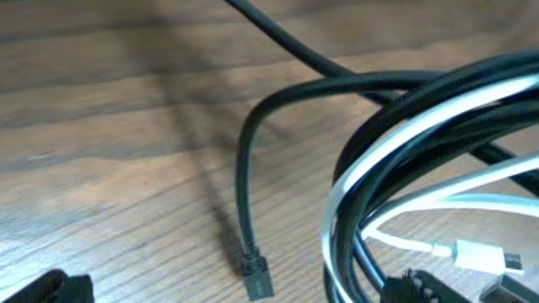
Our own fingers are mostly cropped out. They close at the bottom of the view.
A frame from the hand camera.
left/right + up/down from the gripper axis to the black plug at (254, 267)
0.3 in right, 2.5 in down.

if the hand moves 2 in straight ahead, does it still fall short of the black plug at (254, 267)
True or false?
True.

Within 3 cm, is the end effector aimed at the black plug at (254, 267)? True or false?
False.

